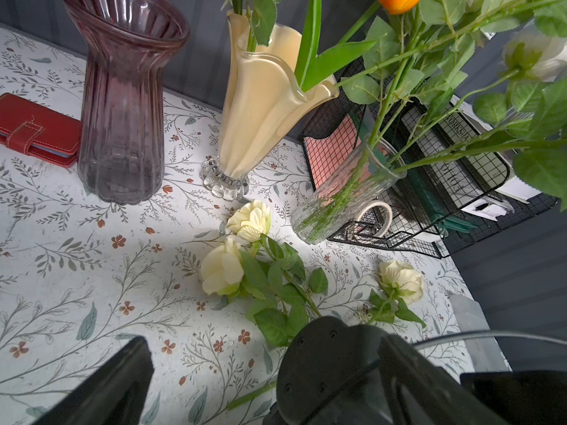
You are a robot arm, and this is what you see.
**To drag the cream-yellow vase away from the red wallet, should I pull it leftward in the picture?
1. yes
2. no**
2

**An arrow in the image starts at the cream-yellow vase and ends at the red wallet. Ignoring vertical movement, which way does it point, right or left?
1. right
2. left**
2

